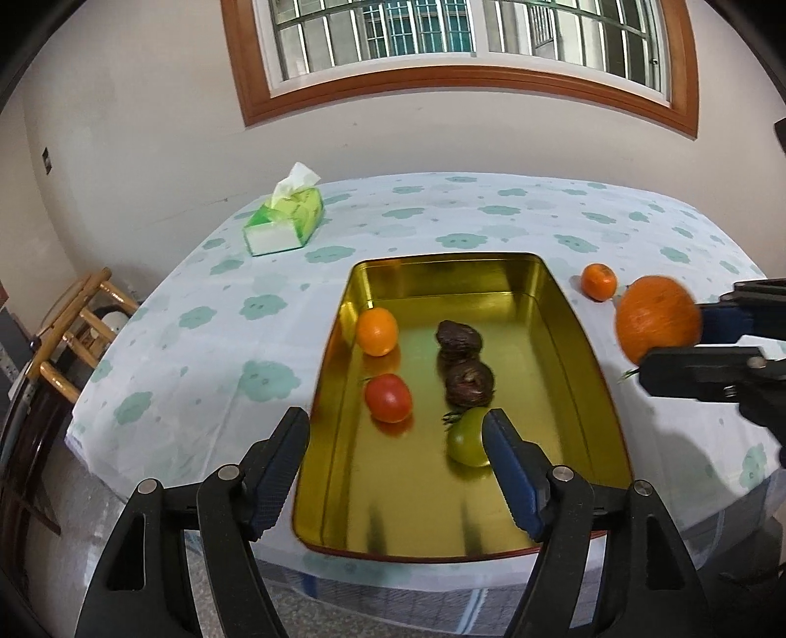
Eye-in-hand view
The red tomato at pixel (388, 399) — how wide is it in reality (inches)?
1.1 inches
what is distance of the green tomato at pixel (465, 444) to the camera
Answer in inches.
6.3 inches
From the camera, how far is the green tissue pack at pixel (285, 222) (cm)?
39.2 centimeters
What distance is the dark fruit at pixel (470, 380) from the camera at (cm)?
19.5 centimeters
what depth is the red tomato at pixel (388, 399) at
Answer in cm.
19.2 centimeters
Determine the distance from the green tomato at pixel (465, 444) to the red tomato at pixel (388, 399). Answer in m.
0.057 meters
